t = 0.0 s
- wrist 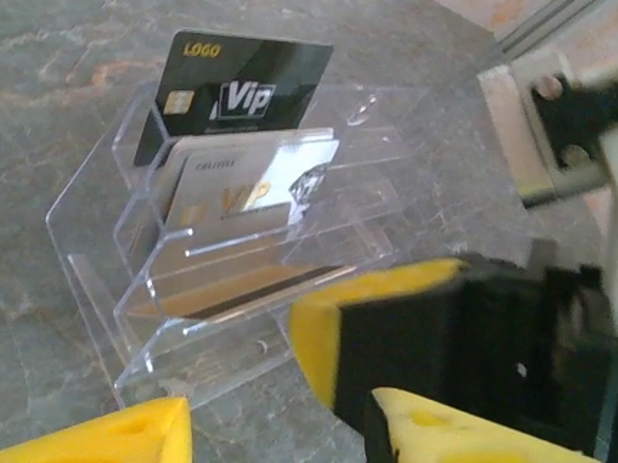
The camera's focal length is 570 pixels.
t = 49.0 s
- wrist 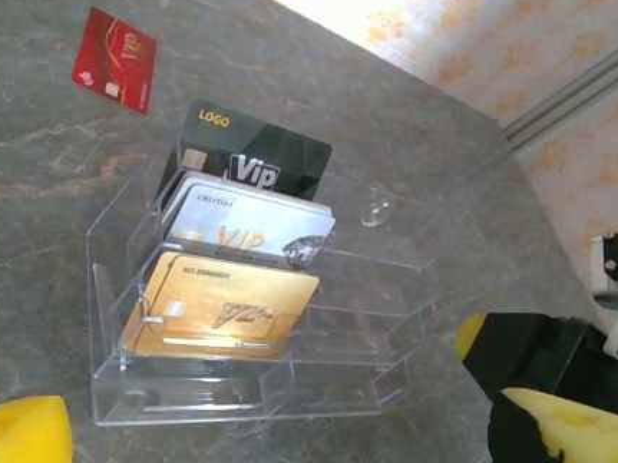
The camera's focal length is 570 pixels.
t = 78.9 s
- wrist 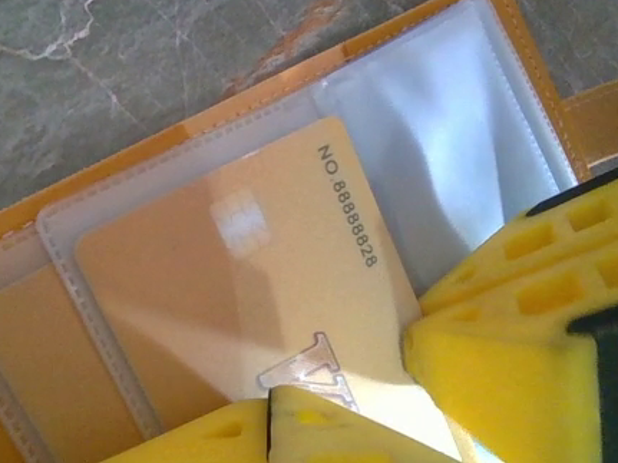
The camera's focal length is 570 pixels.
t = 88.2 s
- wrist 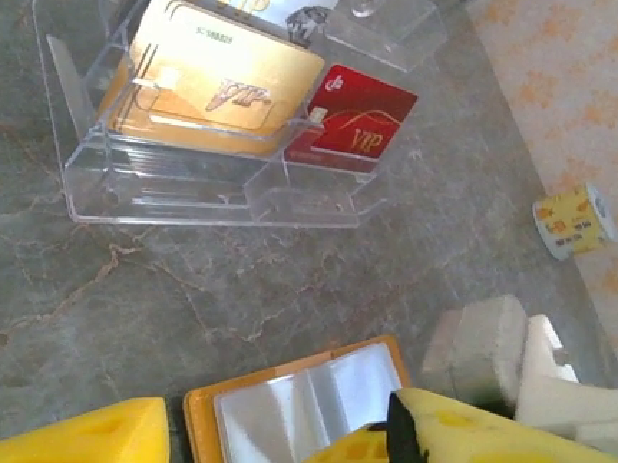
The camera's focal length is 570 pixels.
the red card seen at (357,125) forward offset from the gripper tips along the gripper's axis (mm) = 229
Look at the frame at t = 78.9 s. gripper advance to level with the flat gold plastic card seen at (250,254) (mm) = 18
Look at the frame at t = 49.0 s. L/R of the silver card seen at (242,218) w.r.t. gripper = left
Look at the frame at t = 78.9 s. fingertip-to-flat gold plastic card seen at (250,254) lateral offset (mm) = left by 5
